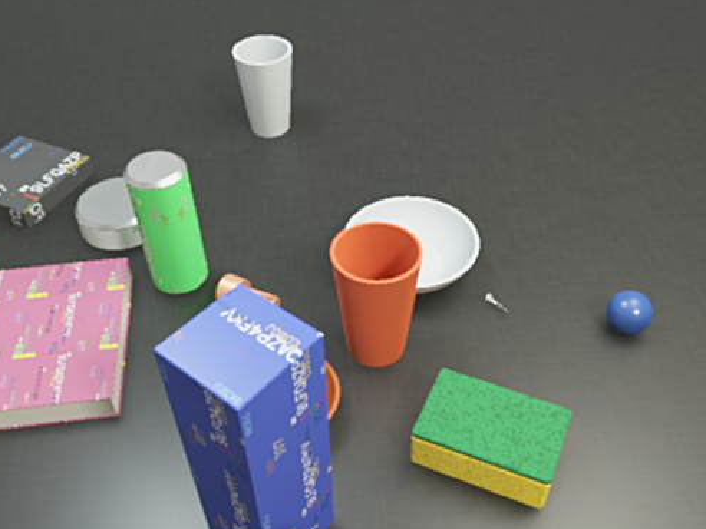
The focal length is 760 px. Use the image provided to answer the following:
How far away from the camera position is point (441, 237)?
30.30 inches

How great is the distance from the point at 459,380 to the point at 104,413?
295 millimetres

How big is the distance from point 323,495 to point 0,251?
46.3 centimetres

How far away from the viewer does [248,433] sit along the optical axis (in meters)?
0.397

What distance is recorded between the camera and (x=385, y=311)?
0.605 metres

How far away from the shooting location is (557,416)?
1.886 ft

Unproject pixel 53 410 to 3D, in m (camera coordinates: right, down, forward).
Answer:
(-0.244, 0.120, 0.615)

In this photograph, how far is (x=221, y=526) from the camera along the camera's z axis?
520 millimetres

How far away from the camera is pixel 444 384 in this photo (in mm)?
598

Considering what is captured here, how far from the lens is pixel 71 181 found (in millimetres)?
844

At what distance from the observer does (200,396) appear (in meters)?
0.401

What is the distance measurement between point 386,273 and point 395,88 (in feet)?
1.379

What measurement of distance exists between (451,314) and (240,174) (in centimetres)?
31.3

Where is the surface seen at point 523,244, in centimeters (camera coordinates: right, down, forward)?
(17.4, -2.1, 77.8)

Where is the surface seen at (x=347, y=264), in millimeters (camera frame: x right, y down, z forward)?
(-4, 0, 641)

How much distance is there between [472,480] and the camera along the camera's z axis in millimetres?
573
